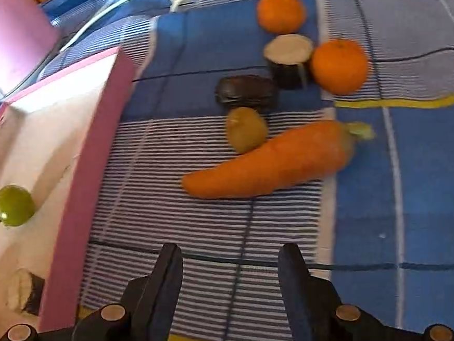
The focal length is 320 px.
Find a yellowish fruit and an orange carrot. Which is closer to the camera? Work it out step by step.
Yellowish fruit: pixel (246, 130), depth ~ 18.3 cm
Orange carrot: pixel (304, 153), depth ~ 15.5 cm
Depths: 15.5 < 18.3
Closer: orange carrot
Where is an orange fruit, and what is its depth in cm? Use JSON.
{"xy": [339, 61], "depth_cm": 18.3}
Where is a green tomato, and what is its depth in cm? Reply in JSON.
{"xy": [12, 203], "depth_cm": 20.1}
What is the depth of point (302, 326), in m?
0.079
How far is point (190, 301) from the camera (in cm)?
15.0
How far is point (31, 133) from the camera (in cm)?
29.2
